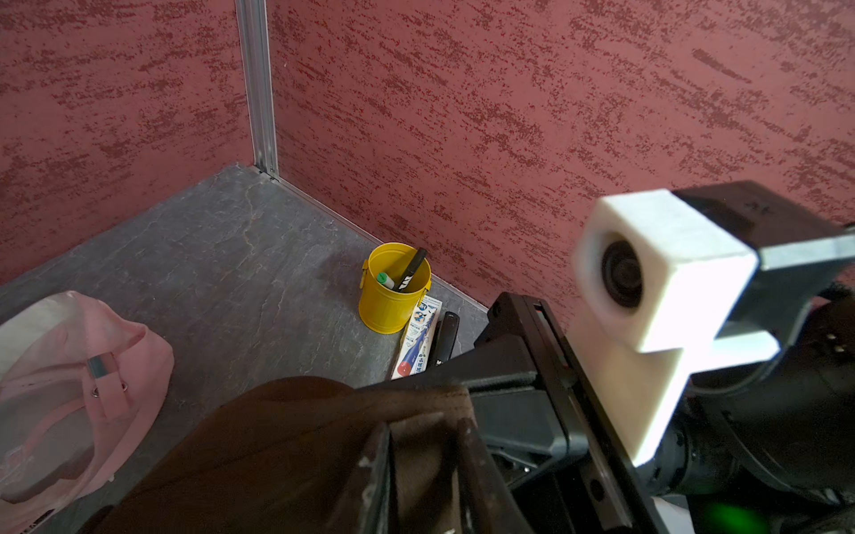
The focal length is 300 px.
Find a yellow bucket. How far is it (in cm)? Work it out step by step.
Pixel: (387, 306)
Edges: (364, 323), (414, 249)
Span in pixels = sqrt((414 - 364)^2 + (323 - 249)^2) = 89 px
Real span ≈ 14.0 cm
Depth = focal length * real span / span in pixels = 300 * 14.0 / 89 = 47.2 cm
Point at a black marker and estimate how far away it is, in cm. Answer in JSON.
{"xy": [417, 260], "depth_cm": 46.4}
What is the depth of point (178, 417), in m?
0.358
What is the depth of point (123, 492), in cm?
31.0
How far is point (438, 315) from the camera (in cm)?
55.0
